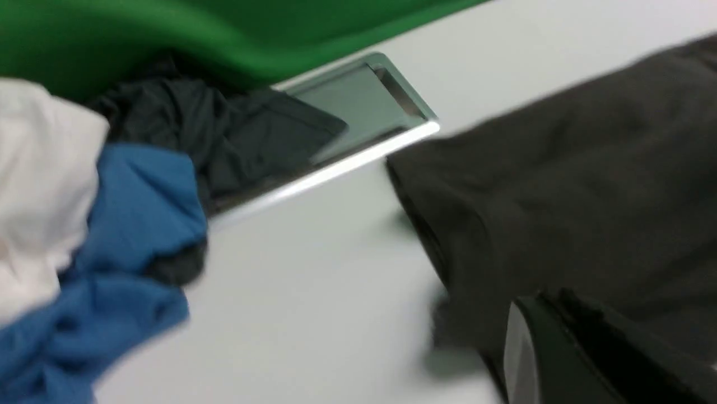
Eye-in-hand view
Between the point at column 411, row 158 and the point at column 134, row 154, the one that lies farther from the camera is the point at column 411, row 158.
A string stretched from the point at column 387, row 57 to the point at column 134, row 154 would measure 259 millimetres.
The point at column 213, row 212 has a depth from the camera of 415 millimetres.
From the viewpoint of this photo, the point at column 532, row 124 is 442 millimetres away.
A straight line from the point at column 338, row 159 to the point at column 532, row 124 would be 172 millimetres long.
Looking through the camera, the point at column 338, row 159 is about 437 millimetres away.
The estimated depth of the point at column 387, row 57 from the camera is 505 millimetres.
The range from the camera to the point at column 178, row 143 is 403 millimetres.
